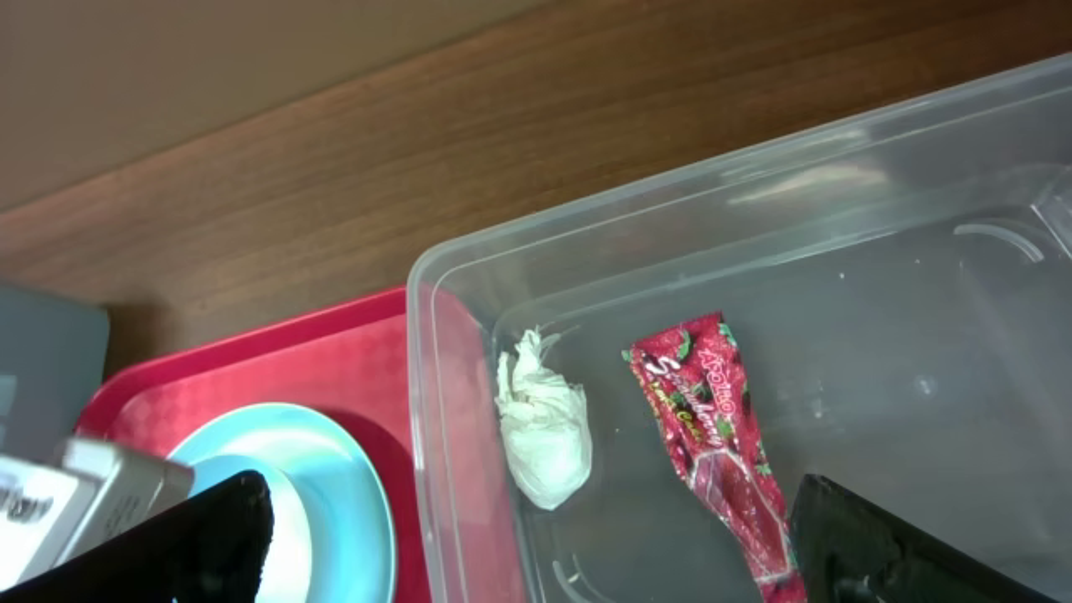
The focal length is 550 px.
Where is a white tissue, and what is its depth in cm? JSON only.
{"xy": [541, 402], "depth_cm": 27.4}
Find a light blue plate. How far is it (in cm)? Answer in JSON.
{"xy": [280, 434], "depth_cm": 33.5}
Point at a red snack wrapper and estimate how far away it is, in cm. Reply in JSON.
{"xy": [687, 365], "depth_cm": 28.1}
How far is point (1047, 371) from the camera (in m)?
0.252
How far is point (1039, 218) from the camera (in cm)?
27.6
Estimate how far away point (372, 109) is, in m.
0.435
